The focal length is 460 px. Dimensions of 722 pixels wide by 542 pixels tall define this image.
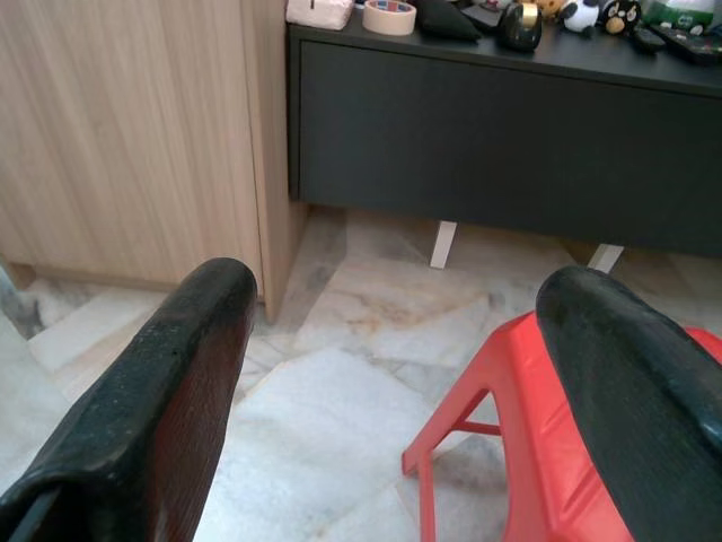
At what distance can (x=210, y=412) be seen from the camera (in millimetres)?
76

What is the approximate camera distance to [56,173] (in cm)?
78.8

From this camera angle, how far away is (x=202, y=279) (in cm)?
9.1

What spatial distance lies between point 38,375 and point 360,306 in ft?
2.148

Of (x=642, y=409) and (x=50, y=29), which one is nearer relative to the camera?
(x=642, y=409)

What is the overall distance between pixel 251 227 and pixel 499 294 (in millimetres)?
662

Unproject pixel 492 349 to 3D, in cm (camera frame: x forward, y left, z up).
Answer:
(51.0, -14.6, -9.1)

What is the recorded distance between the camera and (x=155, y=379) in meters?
0.061

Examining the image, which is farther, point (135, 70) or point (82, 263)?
point (82, 263)

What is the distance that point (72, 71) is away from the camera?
66.4 cm

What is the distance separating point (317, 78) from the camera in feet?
2.658

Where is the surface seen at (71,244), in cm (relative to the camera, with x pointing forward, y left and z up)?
(90.0, 56.8, 4.5)

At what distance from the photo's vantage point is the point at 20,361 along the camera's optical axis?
881 mm

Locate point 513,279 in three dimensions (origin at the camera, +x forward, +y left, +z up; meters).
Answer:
(1.221, -0.406, -0.031)

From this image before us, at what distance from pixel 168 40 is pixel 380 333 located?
68.5 cm

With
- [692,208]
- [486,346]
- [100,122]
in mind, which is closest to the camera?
[486,346]

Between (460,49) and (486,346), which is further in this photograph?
(460,49)

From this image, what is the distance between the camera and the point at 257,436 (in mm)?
827

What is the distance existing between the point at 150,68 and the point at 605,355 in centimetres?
72.8

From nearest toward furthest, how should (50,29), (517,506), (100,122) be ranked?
(517,506), (50,29), (100,122)

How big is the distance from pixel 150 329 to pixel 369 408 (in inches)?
34.04

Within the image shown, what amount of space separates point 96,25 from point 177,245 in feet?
1.259

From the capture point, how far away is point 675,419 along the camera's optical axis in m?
0.061
